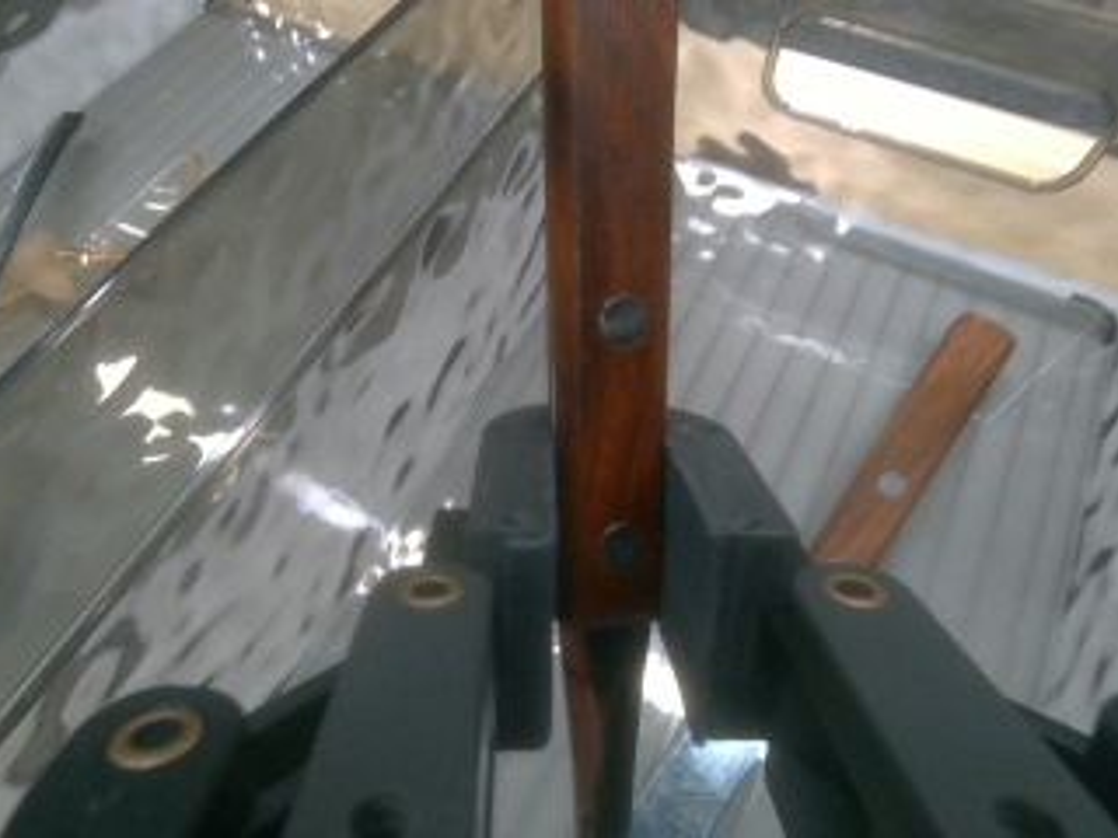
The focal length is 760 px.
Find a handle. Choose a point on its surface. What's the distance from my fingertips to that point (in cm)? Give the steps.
Where the fingertips would meet: pixel (593, 464), depth ≈ 11.2 cm
Handle: pixel (952, 382), depth ≈ 19.1 cm
Ahead = object depth - fingertip depth = 19.1 - 11.2 = 7.9 cm
Right of the fingertips ≈ 9.7 cm
Down from the fingertips ≈ -1.6 cm
Distance = √(ahead² + right² + down²) = √(7.9² + 9.7² + (-1.6)²) = 12.6 cm
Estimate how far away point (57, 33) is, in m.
0.25
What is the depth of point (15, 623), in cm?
14.7
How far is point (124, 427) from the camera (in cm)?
15.1
